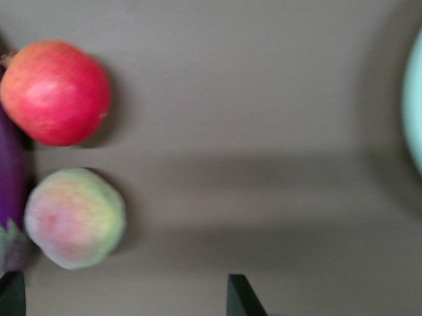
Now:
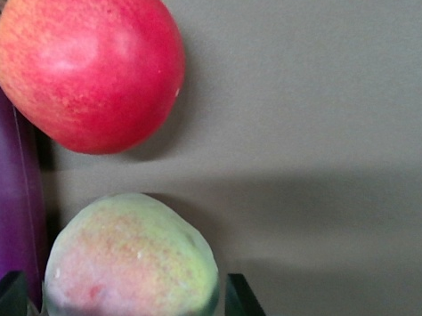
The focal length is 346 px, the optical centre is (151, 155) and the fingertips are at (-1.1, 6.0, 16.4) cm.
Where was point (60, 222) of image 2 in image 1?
[35, 182]
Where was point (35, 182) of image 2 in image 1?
[21, 158]
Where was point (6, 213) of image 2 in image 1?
[4, 176]
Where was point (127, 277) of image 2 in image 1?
[68, 212]
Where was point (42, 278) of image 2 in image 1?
[23, 213]
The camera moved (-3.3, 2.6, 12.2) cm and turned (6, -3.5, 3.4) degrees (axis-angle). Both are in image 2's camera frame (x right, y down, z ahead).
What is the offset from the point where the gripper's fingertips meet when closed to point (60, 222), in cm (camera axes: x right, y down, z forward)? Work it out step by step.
In image 1: (35, 182)
Lens distortion: small
With the camera's turn undone = (35, 182) rotated by (-6, 3.5, -3.4) degrees = (59, 224)
Disparity in y = 224 - 222 = 2 px, too small to triangulate
Depth ≈ 19.5 cm
Right of the camera = (x - centre x) * depth / focal length = (60 - 151) * 19.5 / 346 = -5.1 cm
Down from the camera = (y - centre y) * depth / focal length = (222 - 155) * 19.5 / 346 = 3.8 cm
Offset = (right, down, depth) - fingertips = (-5.1, 3.8, 19.5) - (-1.1, 6.0, 16.4) = (-4.0, -2.2, 3.1) cm
Would closing now pinch that exact spot? no
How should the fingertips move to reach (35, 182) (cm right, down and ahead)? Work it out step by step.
In image 1: (21, 158)
Lens distortion: small
With the camera's turn undone = (21, 158) rotated by (-6, 3.5, -3.4) degrees = (45, 201)
Disparity in y = 201 - 182 = 19 px
Pixels from centre = 201 - 155 = 46 px
Depth = (focal length * move down - pixels from centre * move ahead) / disparity = (346 * 2.6 - 46 * 12.2) / 19 = (899.6 - 561.2) / 19 = 338.4 / 19 = 17.8 cm
Right of the camera = (x - centre x) * depth / focal length = (35 - 151) * 17.8 / 346 = -6.0 cm
Down from the camera = (y - centre y) * depth / focal length = (182 - 155) * 17.8 / 346 = 1.4 cm
Offset = (right, down, depth) - fingertips = (-6.0, 1.4, 17.8) - (-1.1, 6.0, 16.4) = (-4.9, -4.6, 1.4) cm
Would closing now pinch that exact spot? no
